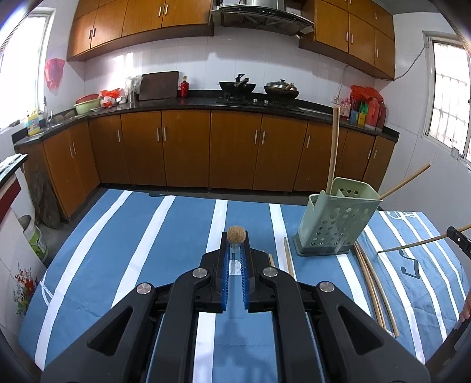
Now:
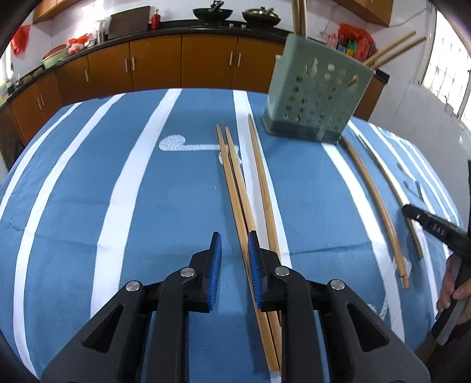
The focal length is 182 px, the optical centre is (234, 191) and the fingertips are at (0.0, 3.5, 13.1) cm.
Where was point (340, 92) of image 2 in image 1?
[354, 222]
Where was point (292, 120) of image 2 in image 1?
[317, 245]
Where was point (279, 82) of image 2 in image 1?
[311, 221]
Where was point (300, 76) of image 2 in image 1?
[326, 220]
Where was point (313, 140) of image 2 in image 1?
[330, 255]
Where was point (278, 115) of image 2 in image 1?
[307, 244]
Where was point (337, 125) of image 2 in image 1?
[350, 241]
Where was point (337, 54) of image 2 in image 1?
[355, 200]
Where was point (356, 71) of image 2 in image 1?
[367, 205]
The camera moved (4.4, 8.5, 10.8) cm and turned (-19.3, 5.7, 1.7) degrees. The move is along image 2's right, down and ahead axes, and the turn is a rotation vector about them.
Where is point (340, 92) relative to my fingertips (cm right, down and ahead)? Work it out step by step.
Match in image 1: (354, 222)
Lens distortion: too large to triangulate
Estimated depth ~ 18.6 cm
Right of the camera ~ 14.1 cm
Down from the camera ~ -13.2 cm
From the fingertips = (right, down, depth) - fingertips = (14.1, -13.2, 18.6) - (0.0, 3.5, 13.1) = (14.1, -16.7, 5.5) cm
Would the fingertips close on that exact spot? no
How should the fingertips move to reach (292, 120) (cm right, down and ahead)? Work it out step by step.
Match in image 1: (317, 245)
Lens distortion: too large to triangulate
Estimated depth ~ 22.6 cm
Right of the camera ~ 7.9 cm
Down from the camera ~ -9.7 cm
From the fingertips = (right, down, depth) - fingertips = (7.9, -9.7, 22.6) - (0.0, 3.5, 13.1) = (7.9, -13.2, 9.5) cm
Would the fingertips close on that exact spot? no
